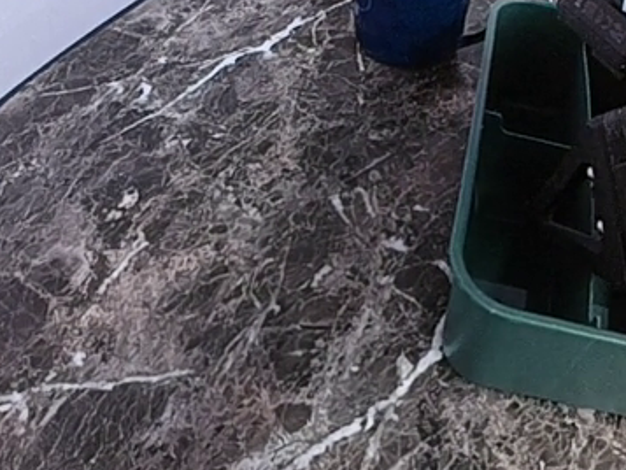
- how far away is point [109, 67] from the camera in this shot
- 45.1 centimetres
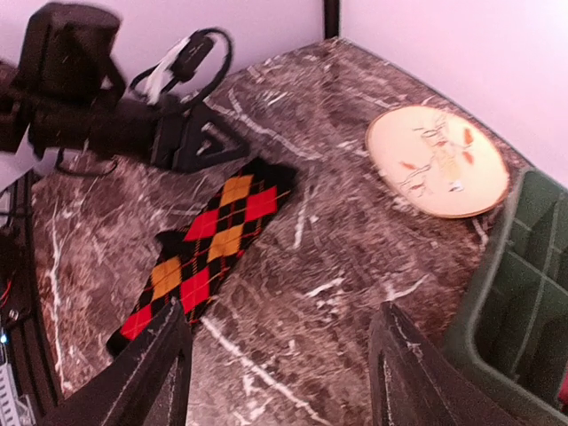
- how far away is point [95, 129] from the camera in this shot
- 21.4 centimetres
